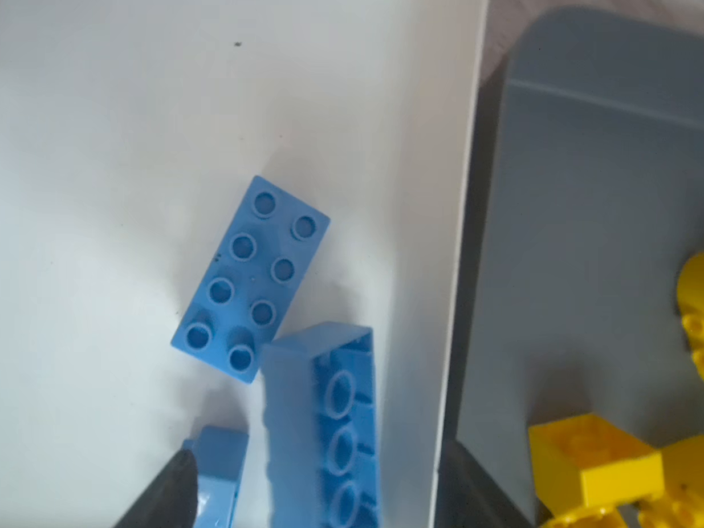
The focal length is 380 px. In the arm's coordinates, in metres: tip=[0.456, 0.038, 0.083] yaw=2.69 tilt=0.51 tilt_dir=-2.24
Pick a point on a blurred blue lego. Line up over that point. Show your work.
Blurred blue lego: pixel (321, 446)
Going straight down, the gripper lands at: (304, 424)
Offset right in the image ≈ 0.005 m
Offset up in the image ≈ -0.009 m
Image right, in the arm's axes = (cos(yaw), sin(yaw)) = (cos(2.69), sin(2.69)) = (-0.900, 0.436)
Image up, in the arm's axes = (-sin(yaw), cos(yaw)) = (-0.436, -0.900)
Move = offset right × image right + offset up × image up = 0.005 × (-0.900, 0.436) + (-0.009) × (-0.436, -0.900) = (-0.001, 0.010) m
New position = tip + move = (0.456, 0.038) + (-0.001, 0.010) = (0.455, 0.048) m
Length of the move = √((-0.001)² + 0.010²) = 0.010 m
Lined up before the move (within 0.02 m)? 0.010 < 0.02, so yes
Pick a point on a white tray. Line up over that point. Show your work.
White tray: pixel (78, 133)
Going straight down, the gripper lands at: (304, 424)
Offset right in the image ≈ -0.084 m
Offset up in the image ≈ 0.096 m
Image right, in the arm's axes = (cos(yaw), sin(yaw)) = (cos(2.69), sin(2.69)) = (-0.900, 0.436)
Image up, in the arm's axes = (-sin(yaw), cos(yaw)) = (-0.436, -0.900)
Move = offset right × image right + offset up × image up = -0.084 × (-0.900, 0.436) + 0.096 × (-0.436, -0.900) = (0.034, -0.123) m
New position = tip + move = (0.456, 0.038) + (0.034, -0.123) = (0.490, -0.085) m
Length of the move = √(0.034² + (-0.123)²) = 0.128 m
Lined up before the move (within 0.02 m)? 0.128 ≥ 0.02, so no
